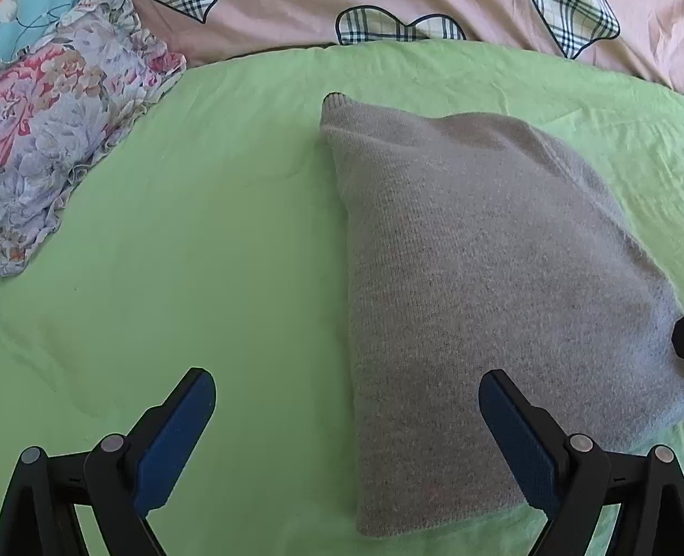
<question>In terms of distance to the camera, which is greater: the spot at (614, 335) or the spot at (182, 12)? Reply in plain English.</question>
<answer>That would be the spot at (182, 12).</answer>
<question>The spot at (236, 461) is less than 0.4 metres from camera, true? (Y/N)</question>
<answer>Y</answer>
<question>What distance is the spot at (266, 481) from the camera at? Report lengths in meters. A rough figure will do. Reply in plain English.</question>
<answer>Approximately 0.15 metres.</answer>
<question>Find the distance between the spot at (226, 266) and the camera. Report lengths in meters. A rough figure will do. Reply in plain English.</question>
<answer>Depth: 0.24 metres.</answer>
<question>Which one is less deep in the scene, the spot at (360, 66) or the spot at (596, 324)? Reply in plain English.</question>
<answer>The nearer one is the spot at (596, 324).</answer>
